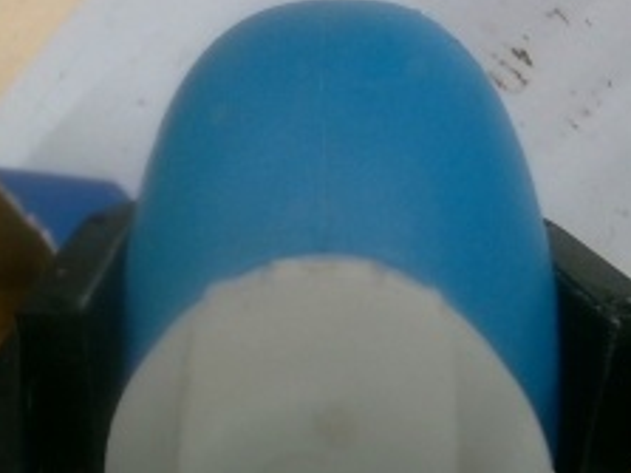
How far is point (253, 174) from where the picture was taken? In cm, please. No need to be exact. 8
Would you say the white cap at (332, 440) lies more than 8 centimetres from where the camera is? Nope
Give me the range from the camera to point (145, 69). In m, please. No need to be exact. 0.45
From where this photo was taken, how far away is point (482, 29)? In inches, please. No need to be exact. 16
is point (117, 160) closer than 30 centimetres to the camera Nope
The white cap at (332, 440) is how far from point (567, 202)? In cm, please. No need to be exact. 40
